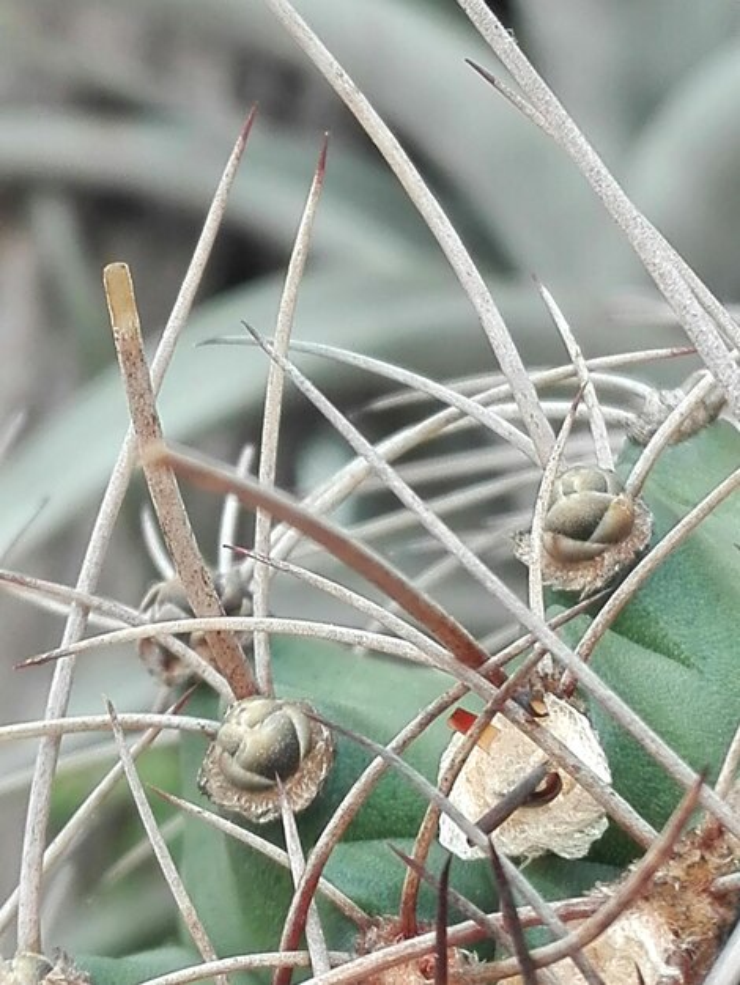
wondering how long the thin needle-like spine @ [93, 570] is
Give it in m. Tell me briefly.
Approximately 0.043 meters.
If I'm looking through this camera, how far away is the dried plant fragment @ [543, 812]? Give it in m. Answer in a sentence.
It's 0.089 meters away.
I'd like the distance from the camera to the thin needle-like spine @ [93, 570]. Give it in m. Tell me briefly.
Estimated at 0.102 meters.
